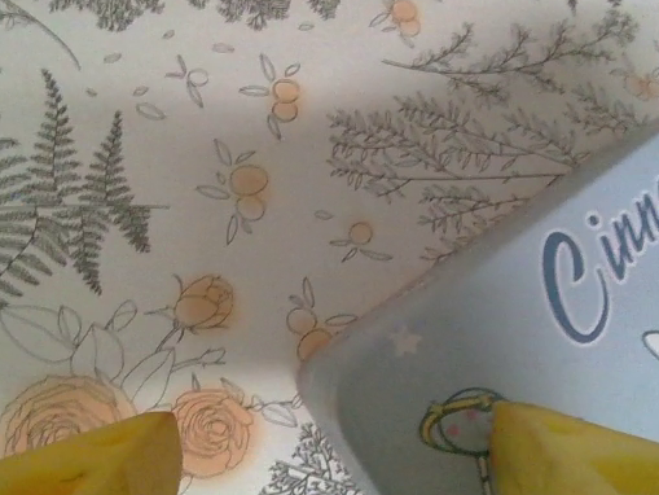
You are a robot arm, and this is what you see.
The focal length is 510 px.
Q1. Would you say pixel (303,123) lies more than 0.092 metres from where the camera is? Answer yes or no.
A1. yes

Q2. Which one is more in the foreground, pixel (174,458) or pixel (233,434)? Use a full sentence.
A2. Between pixel (233,434) and pixel (174,458), the nearer to the camera turns out to be pixel (174,458).

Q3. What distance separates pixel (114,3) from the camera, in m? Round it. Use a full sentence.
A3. By my estimate, pixel (114,3) is 0.18 metres from the camera.

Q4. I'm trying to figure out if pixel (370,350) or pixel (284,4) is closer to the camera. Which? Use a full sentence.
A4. In this photo, of pixel (370,350) and pixel (284,4), the one closer to the camera is pixel (370,350).

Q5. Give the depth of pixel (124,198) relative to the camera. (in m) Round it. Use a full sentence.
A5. From the viewpoint of this photo, pixel (124,198) is 0.17 metres away.

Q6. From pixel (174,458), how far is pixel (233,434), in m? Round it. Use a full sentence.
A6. The vector from pixel (174,458) to pixel (233,434) has a length of 0.07 metres.

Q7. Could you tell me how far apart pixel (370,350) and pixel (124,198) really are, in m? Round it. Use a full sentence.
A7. The distance separating pixel (370,350) and pixel (124,198) is roughly 0.11 metres.

